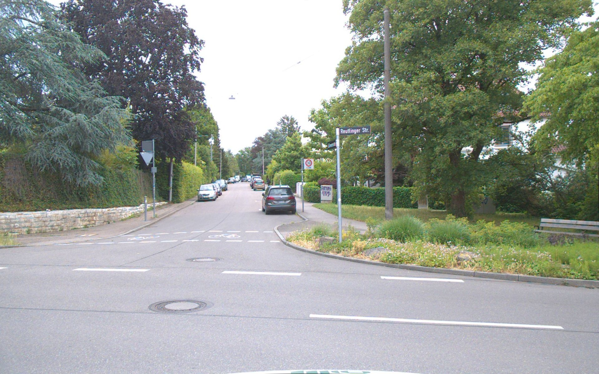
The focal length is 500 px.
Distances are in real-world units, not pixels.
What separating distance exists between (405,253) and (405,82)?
15323 millimetres

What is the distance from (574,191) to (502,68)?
12228 millimetres

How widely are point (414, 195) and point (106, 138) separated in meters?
18.5

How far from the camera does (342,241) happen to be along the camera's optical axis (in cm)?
1277

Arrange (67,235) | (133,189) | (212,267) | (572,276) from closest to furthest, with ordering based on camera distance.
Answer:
(572,276)
(212,267)
(67,235)
(133,189)

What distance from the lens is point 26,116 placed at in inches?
862

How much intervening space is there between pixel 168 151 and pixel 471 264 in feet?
105

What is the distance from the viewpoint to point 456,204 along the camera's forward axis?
25730mm

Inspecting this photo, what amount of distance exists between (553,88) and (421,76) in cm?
865

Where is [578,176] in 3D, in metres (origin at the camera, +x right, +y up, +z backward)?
(15.35, 0.40, -28.21)

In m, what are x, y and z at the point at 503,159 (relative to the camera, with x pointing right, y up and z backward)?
(9.20, 1.09, -23.34)

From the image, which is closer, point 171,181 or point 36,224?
point 36,224

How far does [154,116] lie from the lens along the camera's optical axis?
36.5 m

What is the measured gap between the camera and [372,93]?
25335 mm

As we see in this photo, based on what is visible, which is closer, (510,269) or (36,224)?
(510,269)

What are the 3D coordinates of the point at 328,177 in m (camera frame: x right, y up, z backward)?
(2.23, 0.55, -47.32)

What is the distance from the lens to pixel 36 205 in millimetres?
21270

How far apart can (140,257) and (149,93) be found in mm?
26342

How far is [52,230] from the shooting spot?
21.2m

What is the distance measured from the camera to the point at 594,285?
898 cm

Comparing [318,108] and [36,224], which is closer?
[36,224]

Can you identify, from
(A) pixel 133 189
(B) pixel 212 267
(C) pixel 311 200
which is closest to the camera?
(B) pixel 212 267

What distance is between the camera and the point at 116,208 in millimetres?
27176
